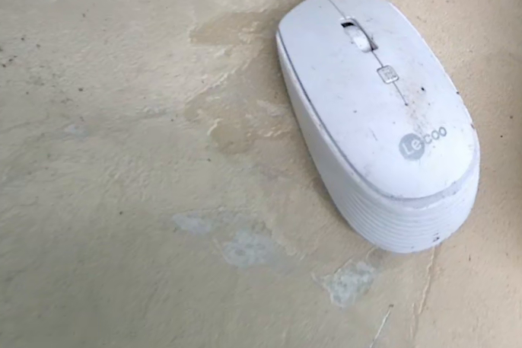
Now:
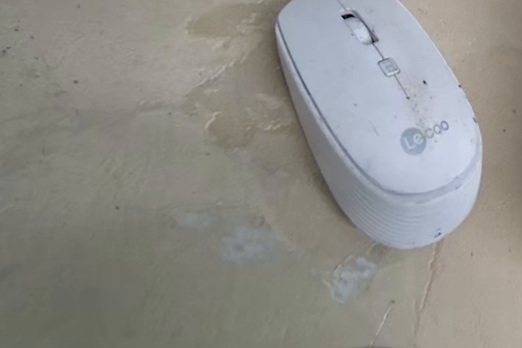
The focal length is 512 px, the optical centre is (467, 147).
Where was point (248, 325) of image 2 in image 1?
[249, 328]
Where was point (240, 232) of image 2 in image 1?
[241, 237]
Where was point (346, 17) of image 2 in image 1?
[346, 25]
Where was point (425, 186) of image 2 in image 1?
[423, 191]
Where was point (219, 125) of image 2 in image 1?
[221, 131]
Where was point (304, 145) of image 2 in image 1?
[304, 151]
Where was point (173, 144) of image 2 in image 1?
[175, 150]
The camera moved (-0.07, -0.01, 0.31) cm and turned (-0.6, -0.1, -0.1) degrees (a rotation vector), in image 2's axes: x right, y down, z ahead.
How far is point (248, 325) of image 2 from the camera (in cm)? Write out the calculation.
Match in image 1: (249, 328)
Lens distortion: small, but non-square pixels can throw off triangulation
Depth by eye: about 15.9 cm
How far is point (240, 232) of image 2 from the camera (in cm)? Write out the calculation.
Match in image 1: (241, 237)
Lens distortion: small, but non-square pixels can throw off triangulation
Depth by eye: about 16.5 cm
